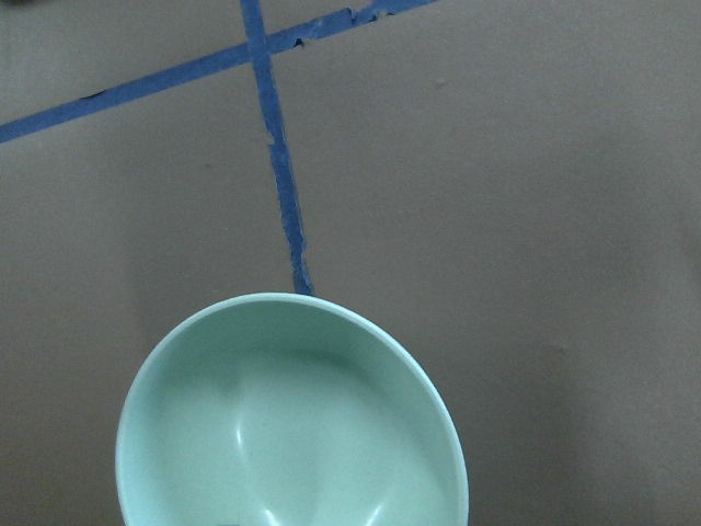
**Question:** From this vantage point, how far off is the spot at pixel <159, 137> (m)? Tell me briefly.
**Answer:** It's 0.26 metres away.

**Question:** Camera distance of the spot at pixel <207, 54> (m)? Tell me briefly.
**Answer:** Looks like 0.25 metres.

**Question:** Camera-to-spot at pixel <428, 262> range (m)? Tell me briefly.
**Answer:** Maybe 0.23 metres.

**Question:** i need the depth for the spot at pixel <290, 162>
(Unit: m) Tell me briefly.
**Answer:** 0.24 metres.

